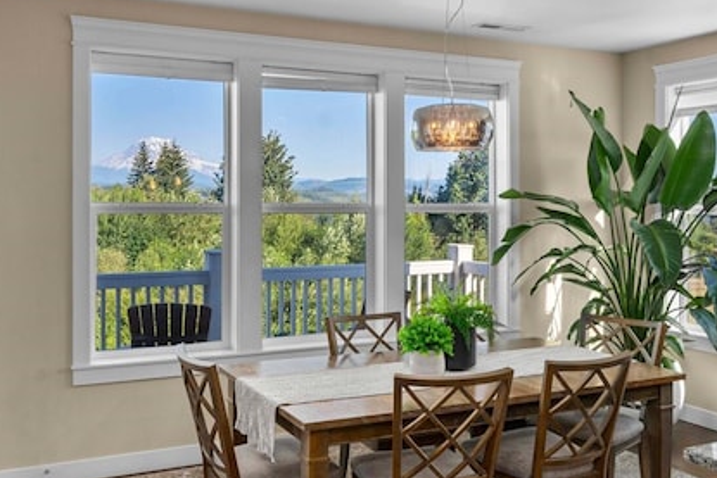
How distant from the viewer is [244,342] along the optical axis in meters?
4.47

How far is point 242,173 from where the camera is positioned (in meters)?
4.42

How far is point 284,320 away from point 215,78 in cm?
156

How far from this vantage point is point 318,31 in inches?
182

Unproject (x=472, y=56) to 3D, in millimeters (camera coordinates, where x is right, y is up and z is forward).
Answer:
(784, 1266, 5153)

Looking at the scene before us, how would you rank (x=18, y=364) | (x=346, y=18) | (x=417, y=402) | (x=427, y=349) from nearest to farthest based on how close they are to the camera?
1. (x=417, y=402)
2. (x=427, y=349)
3. (x=18, y=364)
4. (x=346, y=18)

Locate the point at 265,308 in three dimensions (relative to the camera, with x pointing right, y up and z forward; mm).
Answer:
(-584, -429, 4643)

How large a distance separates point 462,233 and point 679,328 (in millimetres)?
1657

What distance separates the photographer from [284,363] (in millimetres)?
3530

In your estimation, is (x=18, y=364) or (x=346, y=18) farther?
(x=346, y=18)

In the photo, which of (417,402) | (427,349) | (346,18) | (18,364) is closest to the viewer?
(417,402)

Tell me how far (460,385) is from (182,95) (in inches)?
102

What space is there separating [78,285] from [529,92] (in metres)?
3.38

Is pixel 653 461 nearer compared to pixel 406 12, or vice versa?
pixel 653 461

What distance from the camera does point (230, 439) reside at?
2.74m

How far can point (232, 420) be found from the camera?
328 cm

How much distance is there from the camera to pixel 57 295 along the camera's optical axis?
154 inches

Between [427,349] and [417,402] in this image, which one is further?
[427,349]

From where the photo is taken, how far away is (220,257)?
4.49m

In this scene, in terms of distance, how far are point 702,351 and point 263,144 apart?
335 centimetres

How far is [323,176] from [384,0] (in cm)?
119

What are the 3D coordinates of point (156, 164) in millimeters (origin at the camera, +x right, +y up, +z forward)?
(-1183, 435, 4294)

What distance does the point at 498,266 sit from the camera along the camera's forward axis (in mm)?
5427
